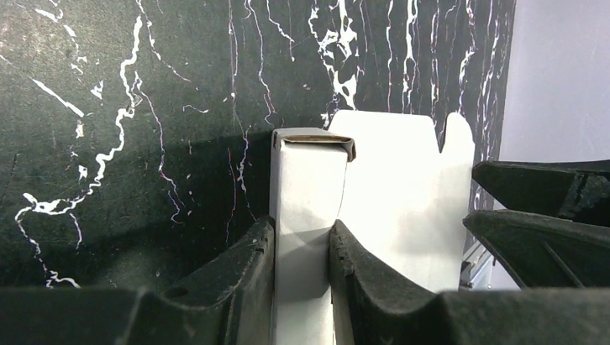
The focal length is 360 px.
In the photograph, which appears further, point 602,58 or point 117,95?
point 602,58

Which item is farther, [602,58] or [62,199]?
[602,58]

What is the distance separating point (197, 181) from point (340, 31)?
0.450 feet

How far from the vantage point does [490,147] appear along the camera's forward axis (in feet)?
1.93

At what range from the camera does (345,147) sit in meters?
0.13

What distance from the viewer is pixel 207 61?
0.16m

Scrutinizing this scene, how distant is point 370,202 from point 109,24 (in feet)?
0.52

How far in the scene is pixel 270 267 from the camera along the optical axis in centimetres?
12.3

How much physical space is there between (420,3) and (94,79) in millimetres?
285

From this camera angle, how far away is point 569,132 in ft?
1.96

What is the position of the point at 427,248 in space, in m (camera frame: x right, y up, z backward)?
(0.079, -0.049, -0.233)

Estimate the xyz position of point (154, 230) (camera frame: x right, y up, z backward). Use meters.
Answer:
(-0.063, -0.024, -0.152)

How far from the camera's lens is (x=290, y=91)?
0.676 ft

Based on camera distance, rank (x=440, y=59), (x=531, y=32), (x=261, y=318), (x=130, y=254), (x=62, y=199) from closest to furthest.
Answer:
(x=261, y=318)
(x=62, y=199)
(x=130, y=254)
(x=440, y=59)
(x=531, y=32)

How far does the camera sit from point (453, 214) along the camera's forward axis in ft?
0.79

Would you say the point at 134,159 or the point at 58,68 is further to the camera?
the point at 134,159

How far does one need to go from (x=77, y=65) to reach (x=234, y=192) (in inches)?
3.39

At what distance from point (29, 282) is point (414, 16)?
0.32m

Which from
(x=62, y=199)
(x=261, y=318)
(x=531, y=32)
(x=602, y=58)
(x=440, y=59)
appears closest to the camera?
(x=261, y=318)

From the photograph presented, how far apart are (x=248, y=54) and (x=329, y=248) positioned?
10.5 centimetres

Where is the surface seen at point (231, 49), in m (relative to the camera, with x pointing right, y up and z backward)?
(-0.034, 0.058, -0.171)

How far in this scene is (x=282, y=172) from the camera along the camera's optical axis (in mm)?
124

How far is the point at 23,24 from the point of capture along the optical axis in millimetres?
111
